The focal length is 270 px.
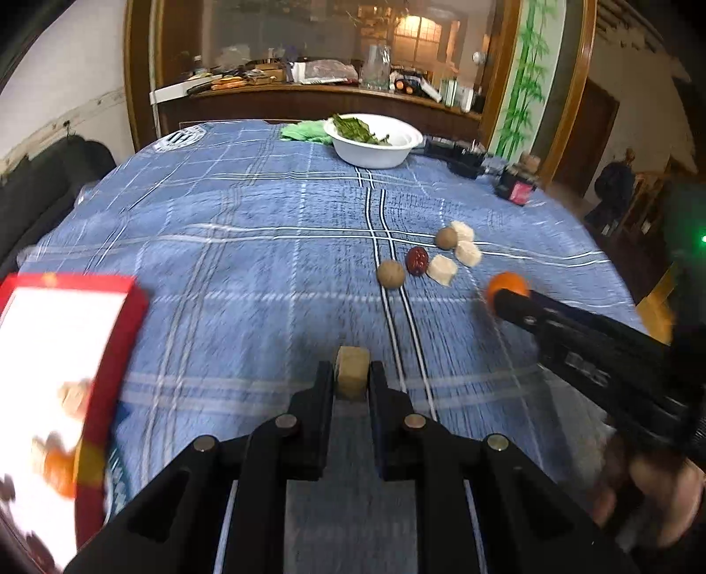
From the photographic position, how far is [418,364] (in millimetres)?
167

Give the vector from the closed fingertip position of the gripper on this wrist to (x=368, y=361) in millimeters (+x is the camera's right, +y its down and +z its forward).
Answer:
(8, -8, -15)

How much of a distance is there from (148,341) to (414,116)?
77.8 centimetres

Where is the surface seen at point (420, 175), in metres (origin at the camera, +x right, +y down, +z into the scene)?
(0.105, -0.185, 0.371)

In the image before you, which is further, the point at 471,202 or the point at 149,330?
the point at 471,202

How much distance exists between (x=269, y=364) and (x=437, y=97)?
0.80 metres

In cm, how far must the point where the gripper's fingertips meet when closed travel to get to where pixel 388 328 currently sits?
6.1

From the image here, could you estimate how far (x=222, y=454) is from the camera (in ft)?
0.23

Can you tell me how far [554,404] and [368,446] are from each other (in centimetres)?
14.3

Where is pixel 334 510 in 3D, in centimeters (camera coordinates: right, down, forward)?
(-0.8, 10.5, 10.5)

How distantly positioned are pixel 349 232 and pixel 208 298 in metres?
0.14

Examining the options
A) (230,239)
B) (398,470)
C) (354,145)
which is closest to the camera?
(398,470)

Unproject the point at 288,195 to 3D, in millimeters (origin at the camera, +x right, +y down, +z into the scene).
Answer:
(-63, -105, 260)

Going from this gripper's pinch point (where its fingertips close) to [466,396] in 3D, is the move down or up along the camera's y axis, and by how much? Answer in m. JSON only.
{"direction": "down", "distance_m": 0.027}

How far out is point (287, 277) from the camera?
0.20m

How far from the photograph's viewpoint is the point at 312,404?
92 millimetres

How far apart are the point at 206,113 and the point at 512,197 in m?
0.95

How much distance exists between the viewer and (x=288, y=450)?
0.07 metres

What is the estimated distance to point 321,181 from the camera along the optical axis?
320 millimetres

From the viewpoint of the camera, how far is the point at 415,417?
81 millimetres

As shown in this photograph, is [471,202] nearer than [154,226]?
No

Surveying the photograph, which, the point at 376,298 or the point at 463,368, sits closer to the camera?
the point at 463,368

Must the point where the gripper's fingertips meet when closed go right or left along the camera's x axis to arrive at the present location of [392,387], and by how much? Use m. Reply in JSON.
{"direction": "right", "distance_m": 0.025}

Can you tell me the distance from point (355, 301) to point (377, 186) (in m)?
0.20

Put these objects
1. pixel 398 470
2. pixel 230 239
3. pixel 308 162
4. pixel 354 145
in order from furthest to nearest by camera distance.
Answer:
pixel 308 162, pixel 354 145, pixel 230 239, pixel 398 470

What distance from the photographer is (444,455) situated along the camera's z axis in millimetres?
64

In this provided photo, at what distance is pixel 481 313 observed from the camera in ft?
0.66
